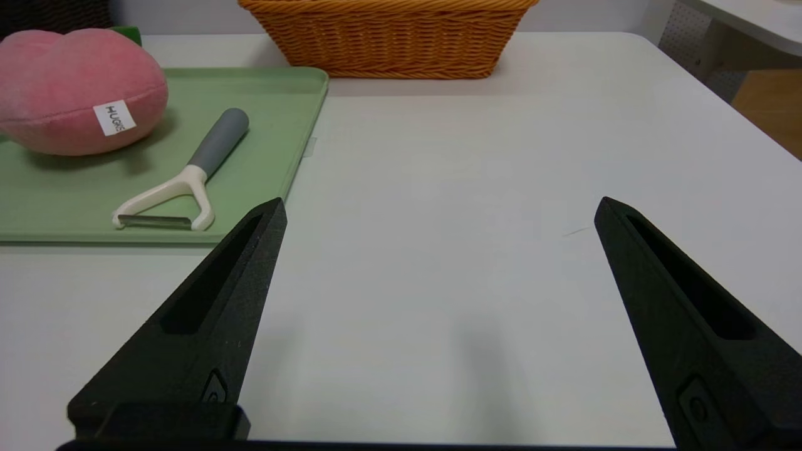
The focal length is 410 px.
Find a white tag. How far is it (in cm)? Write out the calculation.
Location: (115, 119)
Edges: (99, 122), (128, 111)
Apparent size = √((128 − 99)² + (122 − 111)²) = 31 px
True size ≈ 2.1 cm
Distance from the camera = focal length × true size / apparent size = 410 × 2.1 / 31 = 27.8 cm
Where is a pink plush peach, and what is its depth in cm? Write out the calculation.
Location: (82, 69)
Edges: (83, 29), (83, 155)
Apparent size = 155 − 29 = 126 px
True size ≈ 9.6 cm
Distance from the camera = focal length × true size / apparent size = 410 × 9.6 / 126 = 31.2 cm
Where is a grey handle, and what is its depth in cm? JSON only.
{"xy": [229, 127], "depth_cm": 33.5}
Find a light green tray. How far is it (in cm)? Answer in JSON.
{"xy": [62, 193], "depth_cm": 30.2}
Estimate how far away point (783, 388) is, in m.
0.062
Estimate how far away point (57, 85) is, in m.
0.280
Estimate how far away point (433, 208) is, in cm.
28.7
